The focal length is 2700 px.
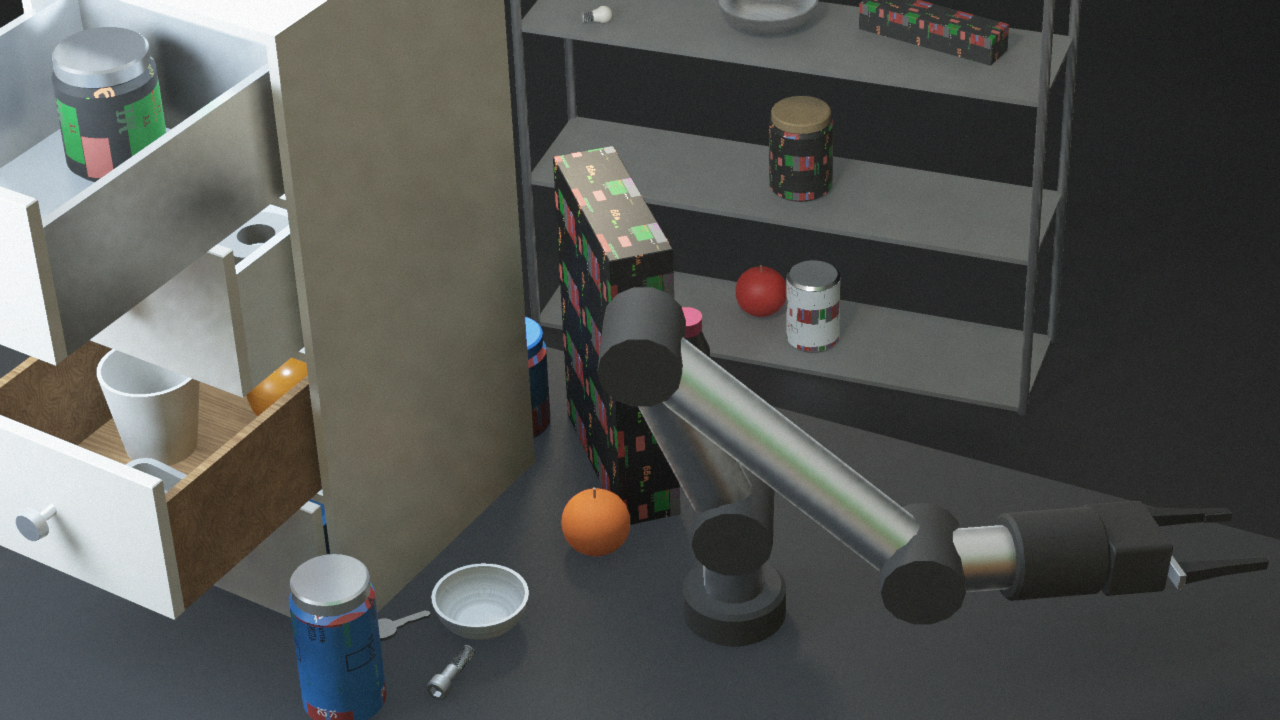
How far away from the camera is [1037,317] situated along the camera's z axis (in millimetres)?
3819

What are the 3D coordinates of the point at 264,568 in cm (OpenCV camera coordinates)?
(-31.6, 17.5, 227.3)

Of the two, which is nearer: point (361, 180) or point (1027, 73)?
point (361, 180)

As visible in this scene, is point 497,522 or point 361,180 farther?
point 497,522

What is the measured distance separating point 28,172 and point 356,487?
37.4 centimetres

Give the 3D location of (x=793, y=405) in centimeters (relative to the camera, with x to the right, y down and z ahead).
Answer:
(20.8, 6.2, 366.7)

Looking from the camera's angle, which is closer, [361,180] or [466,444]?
[361,180]

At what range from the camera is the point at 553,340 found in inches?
149.98

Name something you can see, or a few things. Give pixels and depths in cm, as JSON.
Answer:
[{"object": "jar", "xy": [105, 99], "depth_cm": 200.4}, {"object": "bolt", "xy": [449, 674], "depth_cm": 222.0}]

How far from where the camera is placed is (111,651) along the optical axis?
2277mm

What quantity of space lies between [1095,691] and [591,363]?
52.3cm

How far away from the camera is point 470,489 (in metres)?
2.384

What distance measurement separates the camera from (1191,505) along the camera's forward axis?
346.6 centimetres

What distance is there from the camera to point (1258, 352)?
373.4 centimetres

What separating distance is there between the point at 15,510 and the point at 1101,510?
0.866 metres

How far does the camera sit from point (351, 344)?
215.0 centimetres

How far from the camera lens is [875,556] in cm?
212.4

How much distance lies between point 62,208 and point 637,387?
0.496 metres
